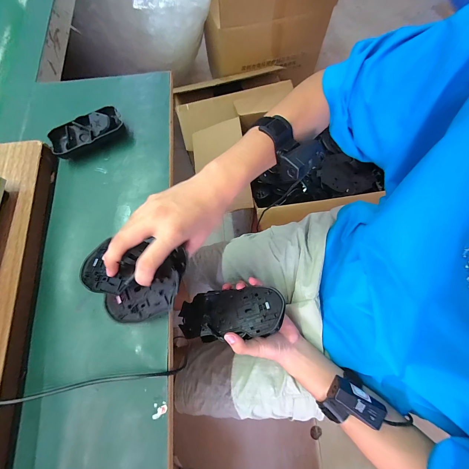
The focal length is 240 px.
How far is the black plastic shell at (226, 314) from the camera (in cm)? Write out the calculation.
Edge pixels: (179, 316), (285, 309)
Physical size: about 16.5 cm
Apparent size = sqrt((285 - 179)^2 + (316 - 309)^2) = 106 px
Distance = focal length * physical size / apparent size = 240 * 16.5 / 106 = 37.4 cm
